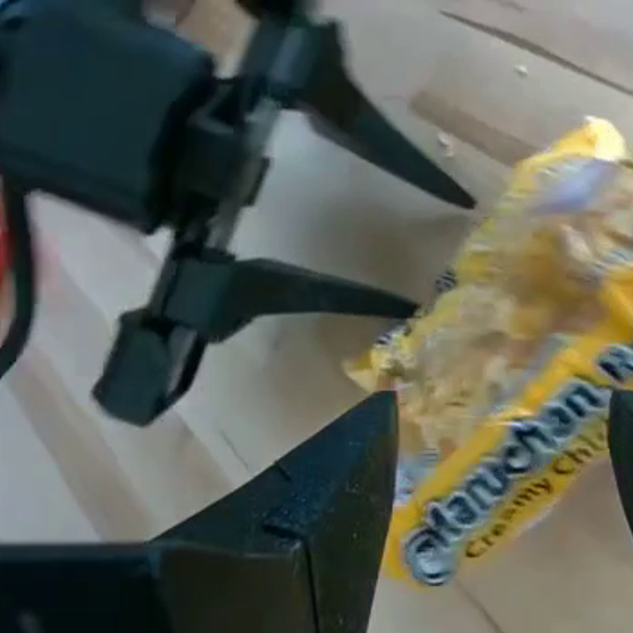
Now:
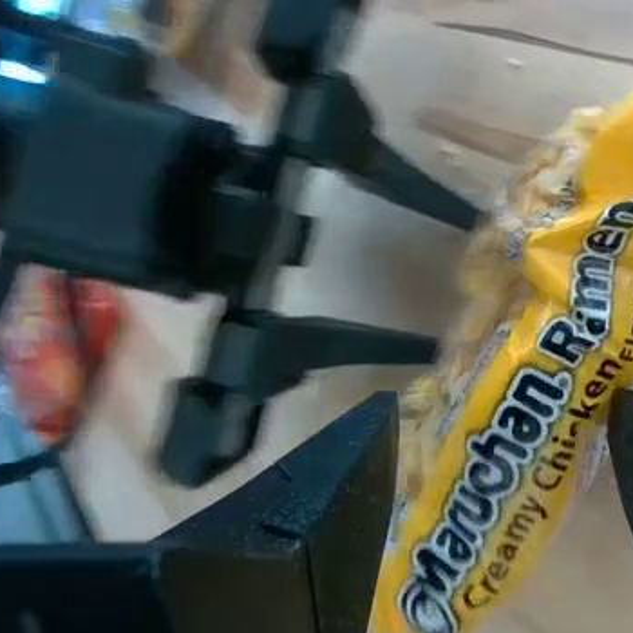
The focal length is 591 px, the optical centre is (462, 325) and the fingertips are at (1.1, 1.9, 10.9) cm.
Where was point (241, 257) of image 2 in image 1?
[209, 195]
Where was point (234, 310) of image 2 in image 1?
[190, 246]
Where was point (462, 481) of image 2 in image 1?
[492, 458]
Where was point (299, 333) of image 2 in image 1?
[258, 276]
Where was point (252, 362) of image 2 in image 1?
[217, 301]
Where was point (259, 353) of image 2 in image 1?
[224, 293]
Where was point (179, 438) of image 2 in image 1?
[124, 374]
